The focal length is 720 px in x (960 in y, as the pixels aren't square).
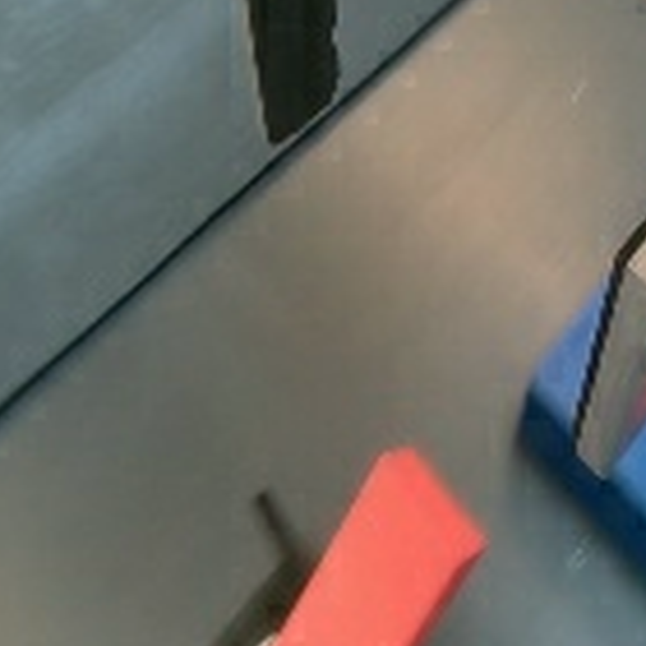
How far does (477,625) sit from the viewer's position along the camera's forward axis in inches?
13.17

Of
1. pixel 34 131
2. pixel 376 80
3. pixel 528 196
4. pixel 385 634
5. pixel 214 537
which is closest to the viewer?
pixel 385 634

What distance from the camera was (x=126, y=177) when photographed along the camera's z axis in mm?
414

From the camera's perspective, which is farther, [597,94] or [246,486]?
[597,94]

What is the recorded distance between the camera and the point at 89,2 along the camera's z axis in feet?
1.32

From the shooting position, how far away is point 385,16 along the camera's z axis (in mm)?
467

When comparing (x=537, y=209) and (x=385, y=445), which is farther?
(x=537, y=209)

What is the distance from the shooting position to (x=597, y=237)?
1.339 feet

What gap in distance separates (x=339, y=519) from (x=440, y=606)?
12.4 centimetres

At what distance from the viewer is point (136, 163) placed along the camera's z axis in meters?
0.41

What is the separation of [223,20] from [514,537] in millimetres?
271

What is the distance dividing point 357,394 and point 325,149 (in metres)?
0.13

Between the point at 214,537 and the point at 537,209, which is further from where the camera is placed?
the point at 537,209

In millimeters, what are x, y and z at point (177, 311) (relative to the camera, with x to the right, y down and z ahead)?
(-81, -4, 417)

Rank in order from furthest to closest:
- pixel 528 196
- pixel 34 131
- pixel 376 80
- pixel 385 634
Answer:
1. pixel 376 80
2. pixel 528 196
3. pixel 34 131
4. pixel 385 634

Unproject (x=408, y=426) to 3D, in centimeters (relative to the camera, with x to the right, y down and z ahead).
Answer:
(4.5, 4.1, 37.7)

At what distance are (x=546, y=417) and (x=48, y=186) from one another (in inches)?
10.74

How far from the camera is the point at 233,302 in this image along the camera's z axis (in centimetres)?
41.6

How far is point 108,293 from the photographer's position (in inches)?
16.33

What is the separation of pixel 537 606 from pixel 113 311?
0.26m

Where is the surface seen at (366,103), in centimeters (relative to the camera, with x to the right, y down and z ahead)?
(2.9, -10.4, 46.2)

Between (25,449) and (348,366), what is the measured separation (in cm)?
17.3

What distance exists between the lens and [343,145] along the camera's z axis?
0.45 metres
